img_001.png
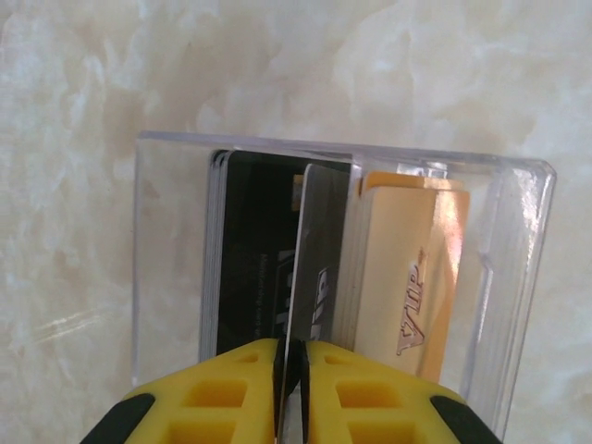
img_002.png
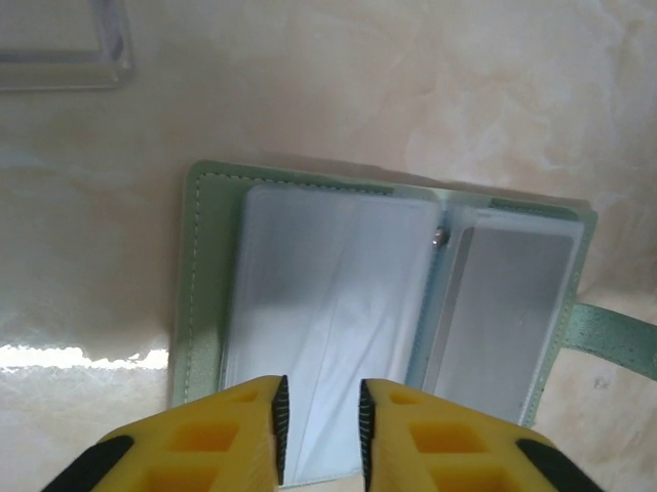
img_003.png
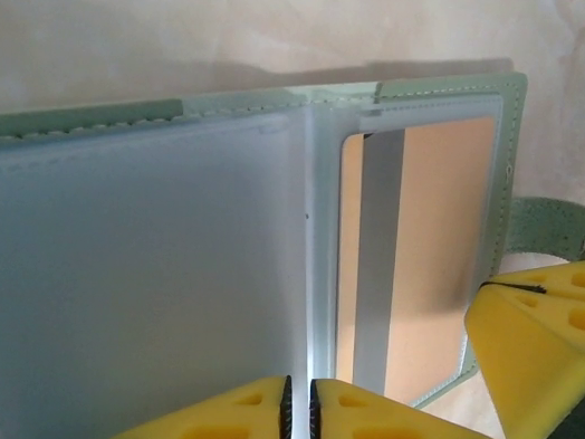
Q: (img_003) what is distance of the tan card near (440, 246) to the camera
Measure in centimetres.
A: 12.3 cm
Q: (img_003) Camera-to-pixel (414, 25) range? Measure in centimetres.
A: 10.2 cm
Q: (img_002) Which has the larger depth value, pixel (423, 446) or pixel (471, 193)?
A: Pixel (471, 193)
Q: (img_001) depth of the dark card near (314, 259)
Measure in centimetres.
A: 8.6 cm
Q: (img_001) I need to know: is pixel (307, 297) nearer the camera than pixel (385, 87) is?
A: Yes
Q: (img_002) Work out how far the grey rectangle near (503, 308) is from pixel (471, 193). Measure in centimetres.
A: 4.9 cm
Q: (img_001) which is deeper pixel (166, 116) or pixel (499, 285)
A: Pixel (166, 116)
